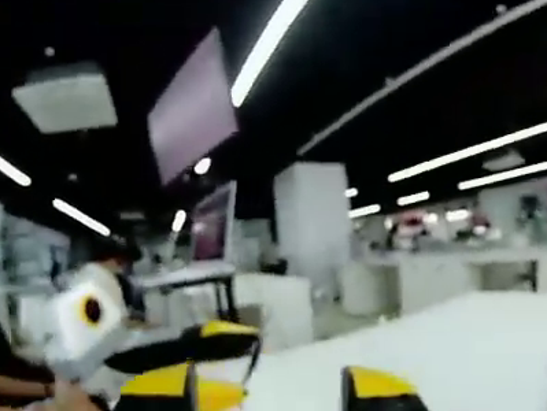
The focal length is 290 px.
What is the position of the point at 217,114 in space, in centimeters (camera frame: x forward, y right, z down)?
(78.1, -15.5, -25.8)

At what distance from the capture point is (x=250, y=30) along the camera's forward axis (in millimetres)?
2250

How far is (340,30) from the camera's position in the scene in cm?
235.1

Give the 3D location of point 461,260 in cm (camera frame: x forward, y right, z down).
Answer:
(216.6, 166.9, 44.0)

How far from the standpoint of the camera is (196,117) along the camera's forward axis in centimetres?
86.5

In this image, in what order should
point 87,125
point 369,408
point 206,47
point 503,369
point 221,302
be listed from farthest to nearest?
point 87,125, point 221,302, point 206,47, point 503,369, point 369,408

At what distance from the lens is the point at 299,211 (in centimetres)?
434.6

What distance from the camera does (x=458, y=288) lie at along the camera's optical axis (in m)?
2.143

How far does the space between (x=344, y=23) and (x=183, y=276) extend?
2.589 metres

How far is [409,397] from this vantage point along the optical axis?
0.067 m

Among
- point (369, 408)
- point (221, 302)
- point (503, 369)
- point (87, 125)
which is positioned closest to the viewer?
point (369, 408)

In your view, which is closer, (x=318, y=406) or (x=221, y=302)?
(x=318, y=406)

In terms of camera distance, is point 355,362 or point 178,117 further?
point 178,117

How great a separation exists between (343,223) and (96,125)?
3.608 meters

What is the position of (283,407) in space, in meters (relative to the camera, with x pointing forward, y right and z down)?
(0.336, 0.014, 0.280)

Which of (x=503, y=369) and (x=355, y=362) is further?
(x=355, y=362)

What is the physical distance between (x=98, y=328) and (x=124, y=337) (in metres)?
0.031

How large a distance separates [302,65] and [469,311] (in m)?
2.863

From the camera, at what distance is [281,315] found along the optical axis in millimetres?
2043

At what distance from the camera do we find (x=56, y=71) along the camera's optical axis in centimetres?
183.9

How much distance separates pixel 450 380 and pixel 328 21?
2739mm

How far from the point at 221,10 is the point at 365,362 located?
2498mm

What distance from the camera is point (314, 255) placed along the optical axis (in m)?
4.116
